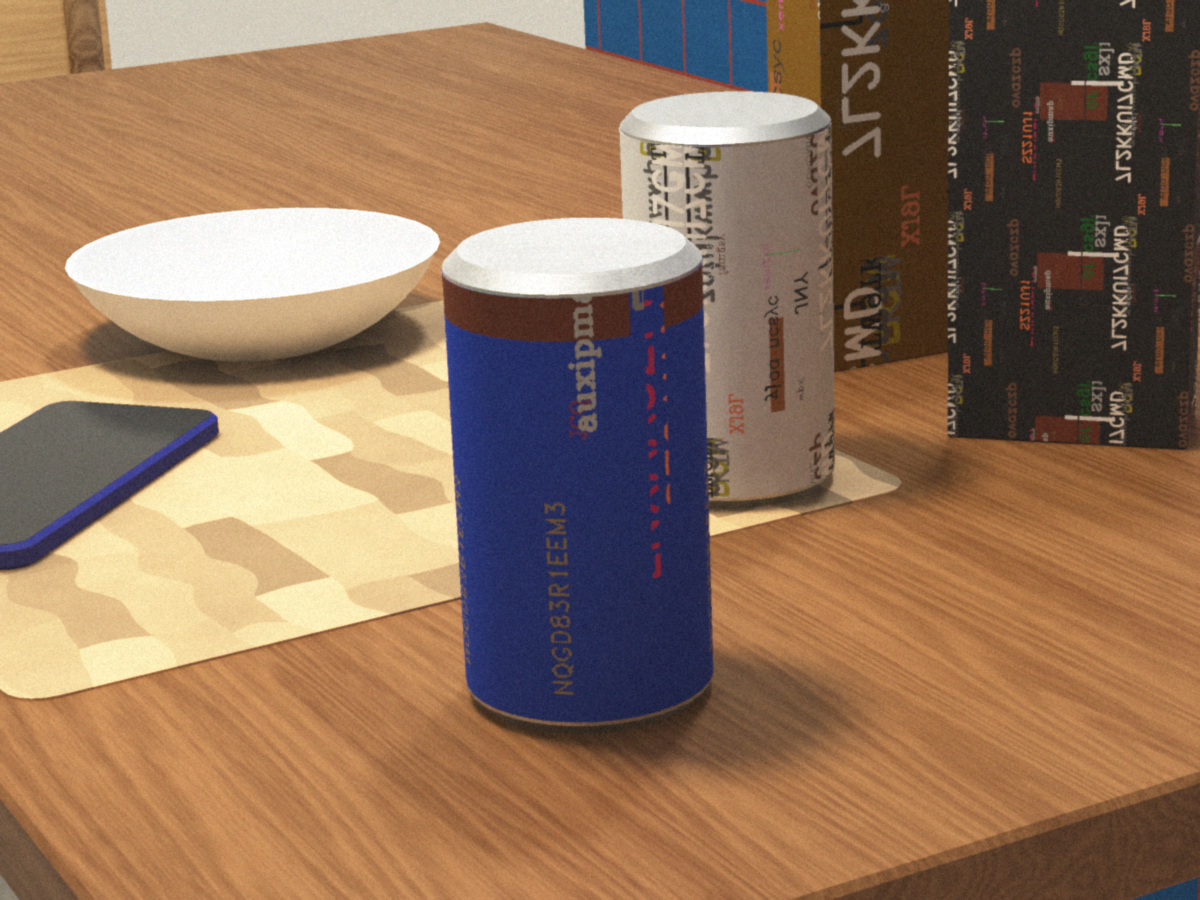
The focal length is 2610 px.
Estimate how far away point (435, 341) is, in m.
1.021
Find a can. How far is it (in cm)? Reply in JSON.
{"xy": [580, 471], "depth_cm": 64.4}
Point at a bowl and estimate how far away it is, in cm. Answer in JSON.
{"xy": [250, 270], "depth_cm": 108.2}
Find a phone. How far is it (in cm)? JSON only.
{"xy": [84, 467], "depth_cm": 86.4}
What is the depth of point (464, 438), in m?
0.659
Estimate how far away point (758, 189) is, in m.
0.790
